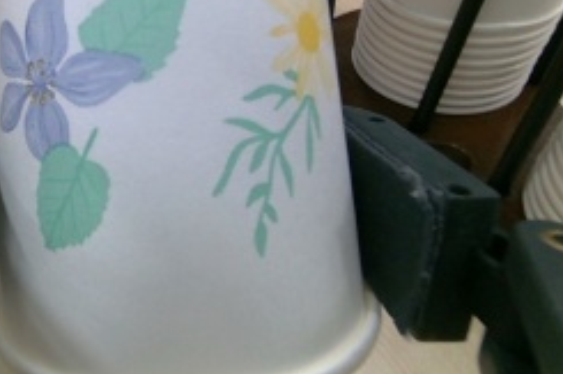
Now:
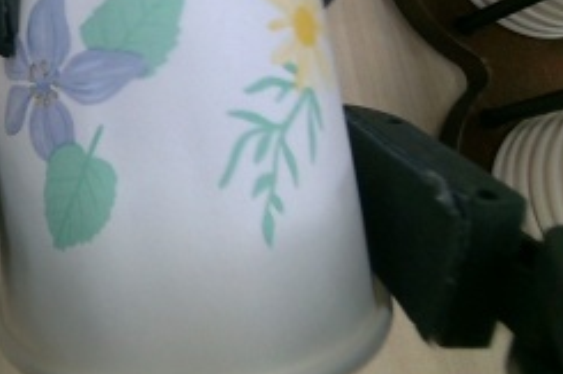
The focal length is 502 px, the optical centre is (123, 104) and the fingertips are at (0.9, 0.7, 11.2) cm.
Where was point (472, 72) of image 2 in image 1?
[454, 156]
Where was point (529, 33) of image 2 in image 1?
[475, 110]
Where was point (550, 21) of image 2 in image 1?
[483, 93]
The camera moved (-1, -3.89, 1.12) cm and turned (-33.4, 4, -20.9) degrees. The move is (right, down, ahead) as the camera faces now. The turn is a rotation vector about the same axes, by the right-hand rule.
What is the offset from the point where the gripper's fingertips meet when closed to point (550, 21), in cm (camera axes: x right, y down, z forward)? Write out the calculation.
Match in image 1: (483, 93)
Lens distortion: small
Corrected for the turn = (483, 93) rotated by (33.4, -4, 20.9) degrees = (504, -77)
Shift in y = -77 - 21 = -98 px
Pixels from centre = -77 - 104 = -181 px
Depth = (focal length * move down - pixels from centre * move ahead) / shift = (502 * (-3.89) - (-181) * 1.12) / (-98) = (-1952.78 - (-202.72)) / (-98) = -1750.06 / (-98) = 17.9 cm
Right of the camera ≈ 15.4 cm
Down from the camera ≈ -3.0 cm
From the fingertips = (right, down, depth) - fingertips = (15.4, -3.0, 17.9) - (0.9, 0.7, 11.2) = (14.5, -3.7, 6.7) cm
Between the fingers? no
